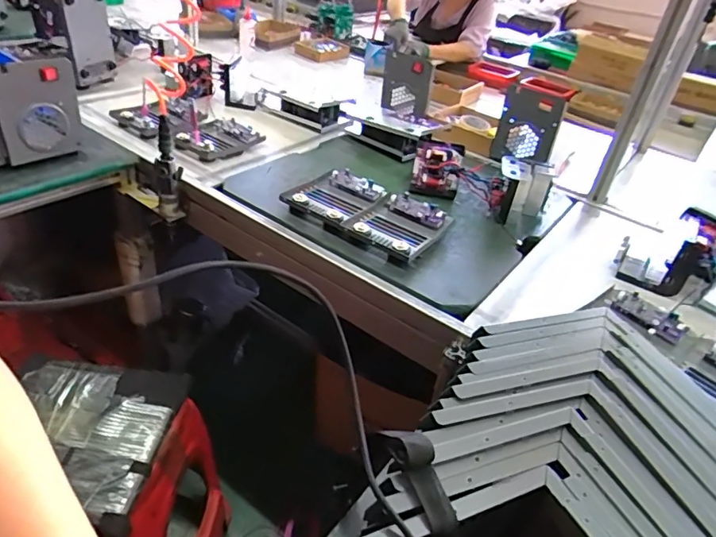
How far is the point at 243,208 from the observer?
1007 mm

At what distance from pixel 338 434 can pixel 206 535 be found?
0.35 metres

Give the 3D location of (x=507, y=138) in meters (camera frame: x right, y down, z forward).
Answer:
(0.376, -0.327, 1.303)

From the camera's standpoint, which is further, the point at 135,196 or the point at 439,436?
the point at 135,196

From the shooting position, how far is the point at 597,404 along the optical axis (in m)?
0.50

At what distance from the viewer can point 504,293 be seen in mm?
892

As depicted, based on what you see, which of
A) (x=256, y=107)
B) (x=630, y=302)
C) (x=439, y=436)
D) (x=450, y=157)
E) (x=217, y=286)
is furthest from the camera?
(x=217, y=286)

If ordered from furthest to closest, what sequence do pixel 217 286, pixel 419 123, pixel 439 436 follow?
1. pixel 217 286
2. pixel 419 123
3. pixel 439 436

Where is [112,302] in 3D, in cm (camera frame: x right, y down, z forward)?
(-72.2, 9.9, 152.1)

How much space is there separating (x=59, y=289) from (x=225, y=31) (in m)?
1.17

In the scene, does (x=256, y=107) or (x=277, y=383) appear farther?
(x=277, y=383)

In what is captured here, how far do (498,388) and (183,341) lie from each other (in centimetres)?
117.7

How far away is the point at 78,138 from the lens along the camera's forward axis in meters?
1.08

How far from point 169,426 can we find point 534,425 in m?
0.65

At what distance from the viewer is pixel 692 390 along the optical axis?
0.53 m

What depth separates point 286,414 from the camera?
69.89 inches

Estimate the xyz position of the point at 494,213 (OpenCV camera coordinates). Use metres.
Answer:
(0.283, -0.115, 1.073)

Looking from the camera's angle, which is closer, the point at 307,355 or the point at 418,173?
the point at 418,173

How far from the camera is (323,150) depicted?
1.26 metres

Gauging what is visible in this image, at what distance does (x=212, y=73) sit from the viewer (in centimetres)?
143.3

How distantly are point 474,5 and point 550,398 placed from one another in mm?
2118

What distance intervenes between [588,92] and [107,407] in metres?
2.04

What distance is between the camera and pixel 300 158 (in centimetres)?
121.2
